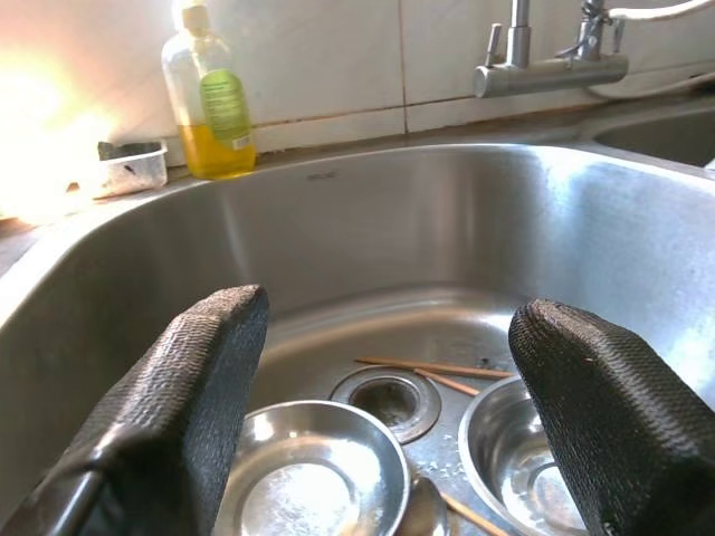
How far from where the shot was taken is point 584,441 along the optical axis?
72 millimetres

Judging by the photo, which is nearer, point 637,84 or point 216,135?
point 216,135

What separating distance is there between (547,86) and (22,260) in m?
0.463

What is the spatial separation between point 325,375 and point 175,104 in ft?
0.980

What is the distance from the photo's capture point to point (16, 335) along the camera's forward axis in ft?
0.729

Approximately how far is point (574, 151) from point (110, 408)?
43.3 cm

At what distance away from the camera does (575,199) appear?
1.345 ft

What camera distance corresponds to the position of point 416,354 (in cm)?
48.6

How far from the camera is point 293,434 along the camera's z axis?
380 millimetres

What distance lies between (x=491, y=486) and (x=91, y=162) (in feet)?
1.511

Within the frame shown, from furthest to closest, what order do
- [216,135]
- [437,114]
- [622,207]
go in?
[437,114] → [216,135] → [622,207]

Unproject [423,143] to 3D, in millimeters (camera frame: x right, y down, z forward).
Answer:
(69, -133, 490)

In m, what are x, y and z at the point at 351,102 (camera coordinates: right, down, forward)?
(-0.010, -0.184, 0.505)

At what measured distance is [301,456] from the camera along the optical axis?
368 mm

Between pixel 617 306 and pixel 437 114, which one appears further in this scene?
pixel 437 114

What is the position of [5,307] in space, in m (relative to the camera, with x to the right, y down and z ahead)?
(-0.182, 0.021, 0.231)

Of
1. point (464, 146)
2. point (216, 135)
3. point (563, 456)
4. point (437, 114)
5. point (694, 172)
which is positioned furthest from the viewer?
point (437, 114)

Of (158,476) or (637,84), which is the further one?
(637,84)

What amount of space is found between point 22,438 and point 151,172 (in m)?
0.266

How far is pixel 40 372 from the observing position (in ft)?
0.758

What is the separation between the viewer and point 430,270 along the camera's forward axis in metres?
0.523

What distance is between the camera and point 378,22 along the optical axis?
479 mm

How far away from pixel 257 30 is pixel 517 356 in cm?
46.0
